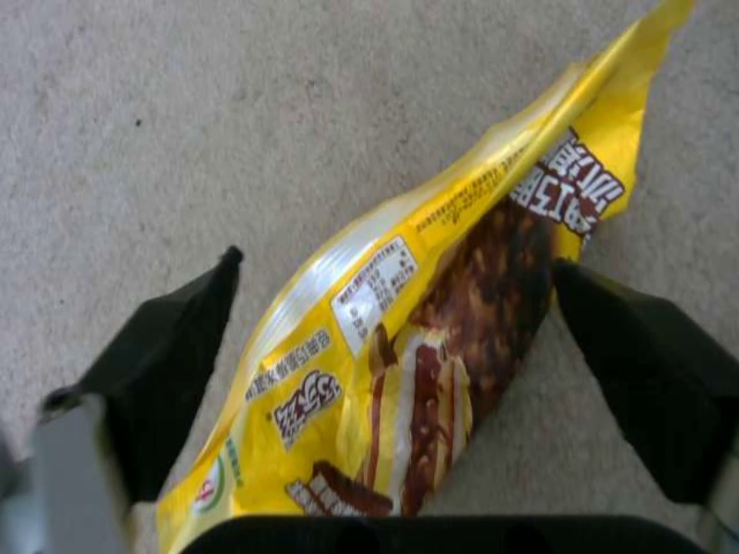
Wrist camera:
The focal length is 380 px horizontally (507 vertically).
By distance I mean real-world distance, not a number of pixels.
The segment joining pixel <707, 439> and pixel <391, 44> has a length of sixteen centimetres.
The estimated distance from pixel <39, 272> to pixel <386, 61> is nineteen centimetres.
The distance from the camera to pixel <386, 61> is seventeen centimetres.
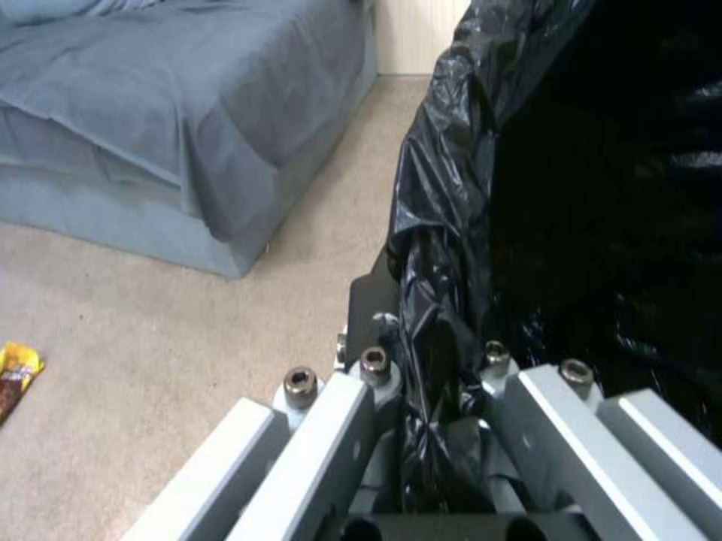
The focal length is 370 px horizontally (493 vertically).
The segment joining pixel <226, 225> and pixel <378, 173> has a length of thirty-nine centimetres.
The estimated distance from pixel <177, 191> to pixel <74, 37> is fifty-five centimetres.
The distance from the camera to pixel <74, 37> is eighty-eight centimetres.
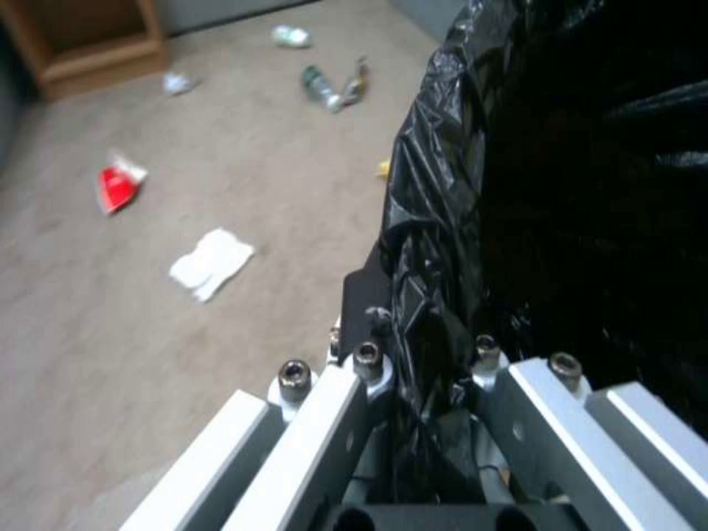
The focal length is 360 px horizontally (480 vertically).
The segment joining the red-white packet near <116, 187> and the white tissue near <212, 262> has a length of thirty-four centimetres.
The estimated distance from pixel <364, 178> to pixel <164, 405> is fifty-one centimetres.
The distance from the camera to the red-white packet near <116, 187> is eighty-four centimetres.
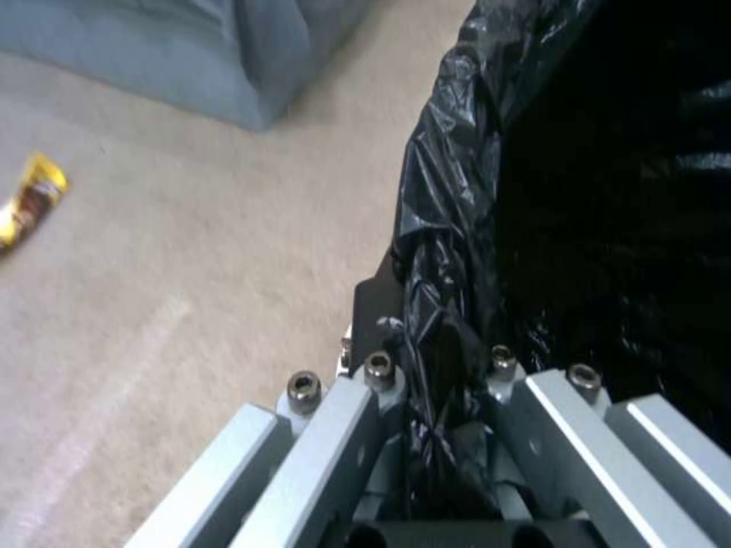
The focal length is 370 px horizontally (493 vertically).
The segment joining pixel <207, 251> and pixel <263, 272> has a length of eleven centimetres.
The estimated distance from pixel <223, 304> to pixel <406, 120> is forty-six centimetres.
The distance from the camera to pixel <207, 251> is sixty-two centimetres.
